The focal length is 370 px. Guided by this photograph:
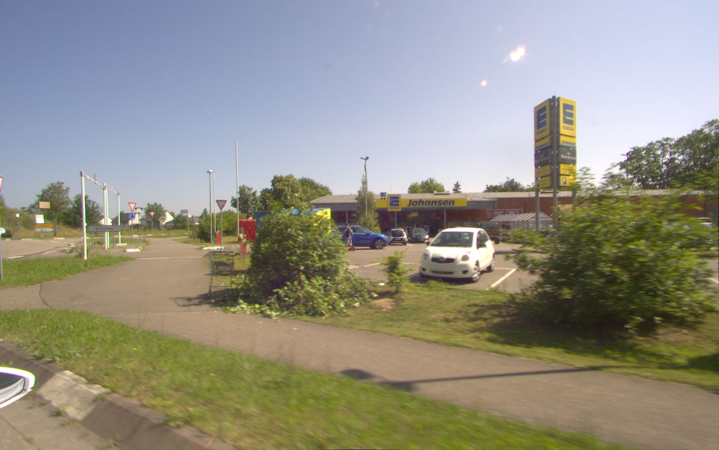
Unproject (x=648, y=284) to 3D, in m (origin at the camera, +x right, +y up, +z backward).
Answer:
(4.57, -0.80, -5.81)

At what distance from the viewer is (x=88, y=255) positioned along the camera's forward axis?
1718cm

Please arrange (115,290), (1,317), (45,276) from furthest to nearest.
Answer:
(45,276)
(115,290)
(1,317)

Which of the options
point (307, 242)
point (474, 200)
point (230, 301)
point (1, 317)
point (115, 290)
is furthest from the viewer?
point (474, 200)

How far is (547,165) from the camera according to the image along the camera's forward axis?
2118 centimetres

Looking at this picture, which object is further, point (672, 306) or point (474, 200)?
point (474, 200)

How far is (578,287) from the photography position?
6.54 m

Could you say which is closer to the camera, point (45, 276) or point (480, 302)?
point (480, 302)

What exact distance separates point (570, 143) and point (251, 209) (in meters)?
59.9

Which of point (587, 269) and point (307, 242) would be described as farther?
point (307, 242)

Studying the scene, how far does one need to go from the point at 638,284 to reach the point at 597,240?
0.93m

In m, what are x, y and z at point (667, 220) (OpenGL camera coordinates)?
(5.19, 0.19, -6.20)

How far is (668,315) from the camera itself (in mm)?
6511

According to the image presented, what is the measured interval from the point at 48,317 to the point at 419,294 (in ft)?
24.4

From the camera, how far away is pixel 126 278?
39.1 ft

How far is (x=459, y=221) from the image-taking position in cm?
5373

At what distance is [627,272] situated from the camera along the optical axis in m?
6.16

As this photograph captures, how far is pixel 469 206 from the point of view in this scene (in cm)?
4803

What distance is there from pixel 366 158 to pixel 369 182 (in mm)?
3662

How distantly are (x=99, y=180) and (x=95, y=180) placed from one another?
2.93ft

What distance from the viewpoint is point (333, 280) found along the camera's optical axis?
29.2 feet

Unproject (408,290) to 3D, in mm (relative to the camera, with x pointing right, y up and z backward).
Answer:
(1287, -1479, -9685)

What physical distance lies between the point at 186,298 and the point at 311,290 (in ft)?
11.0
